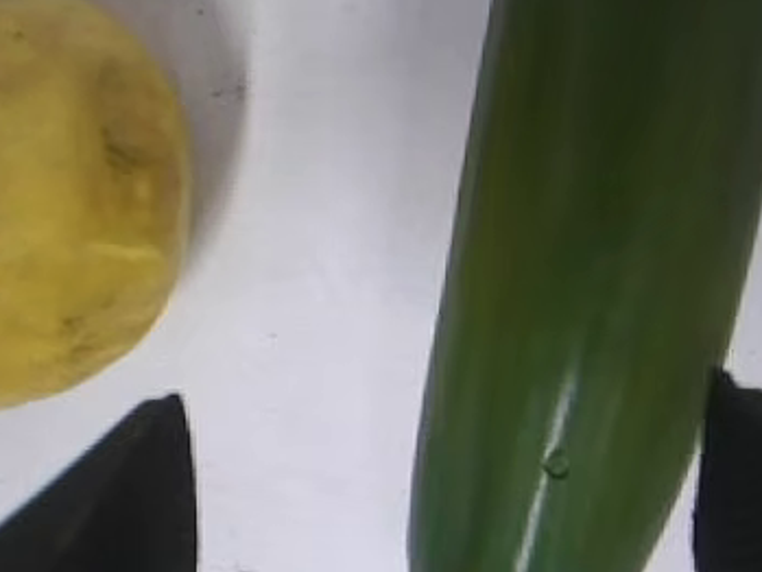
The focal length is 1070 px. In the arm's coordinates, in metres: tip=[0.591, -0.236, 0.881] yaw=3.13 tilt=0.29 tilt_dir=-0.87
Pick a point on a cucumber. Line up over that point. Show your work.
Cucumber: at (616, 215)
Spot straight below the gripper: (497, 342)
Offset right in the picture ≈ 0.018 m
Offset up in the picture ≈ 0.020 m
Picture right, in the arm's axes = (cos(yaw), sin(yaw)) = (cos(3.13), sin(3.13)) = (-1.000, 0.012)
Picture up, in the arm's axes = (-sin(yaw), cos(yaw)) = (-0.012, -1.000)
Move = offset right × picture right + offset up × picture up = 0.018 × (-1.000, 0.012) + 0.020 × (-0.012, -1.000) = (-0.018, -0.020) m
New position = tip + move = (0.591, -0.236) + (-0.018, -0.020) = (0.573, -0.256) m
Length of the move = √((-0.018)² + (-0.020)²) = 0.027 m
Lined up to begin with (within 0.02 m)? 0.027 ≥ 0.02, so no
